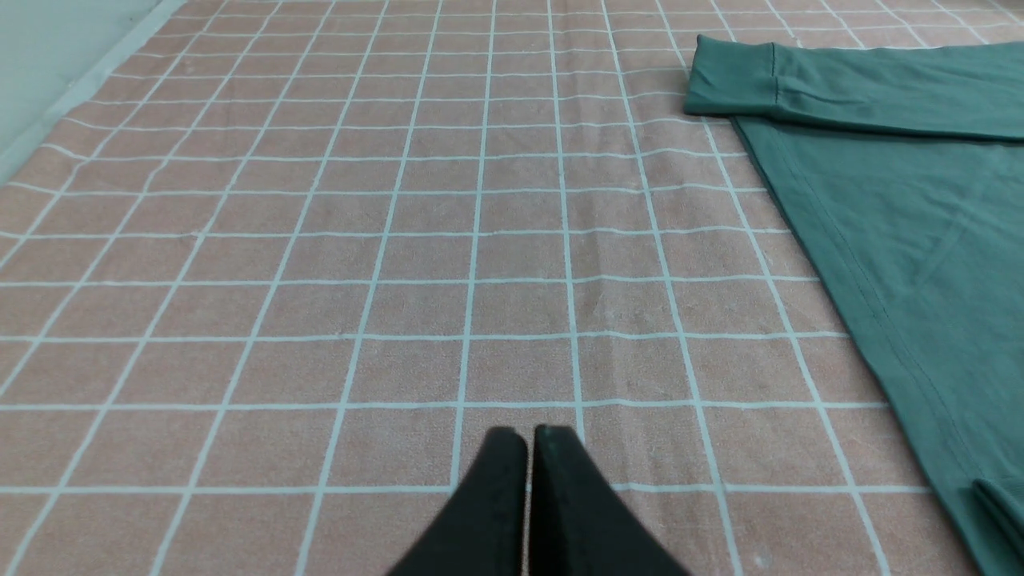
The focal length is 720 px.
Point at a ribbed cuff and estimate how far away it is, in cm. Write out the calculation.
Pixel: (734, 85)
Opposite edges: (690, 74), (776, 84)
Span in the image = sqrt((776 - 690)^2 + (84 - 74)^2) = 87 px
Real span ≈ 5.6 cm
Depth = focal length * real span / span in the image = 720 * 5.6 / 87 = 46.3 cm
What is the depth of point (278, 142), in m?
0.456
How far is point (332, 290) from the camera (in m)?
0.346
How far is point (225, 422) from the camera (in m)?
0.286
